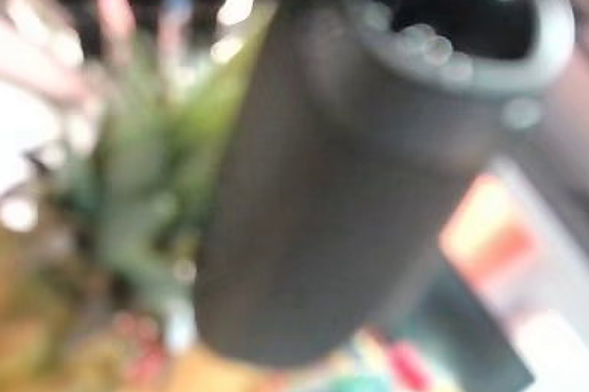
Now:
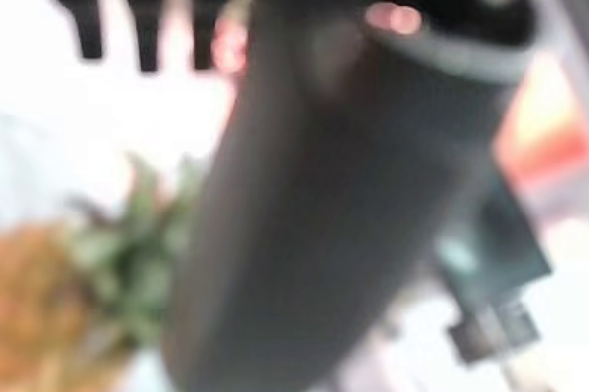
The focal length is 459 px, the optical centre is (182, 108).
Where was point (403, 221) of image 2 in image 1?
on the gripper
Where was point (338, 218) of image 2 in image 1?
on the gripper
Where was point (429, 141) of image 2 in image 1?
on the gripper
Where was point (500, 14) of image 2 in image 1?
on the gripper
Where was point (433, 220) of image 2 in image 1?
on the gripper
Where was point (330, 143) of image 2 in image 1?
on the gripper
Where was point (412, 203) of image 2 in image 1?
on the gripper
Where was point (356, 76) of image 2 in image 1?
on the gripper
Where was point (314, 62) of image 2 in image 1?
on the gripper
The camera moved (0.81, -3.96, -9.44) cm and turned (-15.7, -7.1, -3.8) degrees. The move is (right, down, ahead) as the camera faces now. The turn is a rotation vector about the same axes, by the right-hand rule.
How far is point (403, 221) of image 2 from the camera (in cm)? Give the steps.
In image 1: it moves with the camera, so can't triangulate
Depth ~ 5.3 cm
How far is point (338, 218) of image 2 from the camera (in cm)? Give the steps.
In image 1: it moves with the camera, so can't triangulate
Depth ~ 5.5 cm
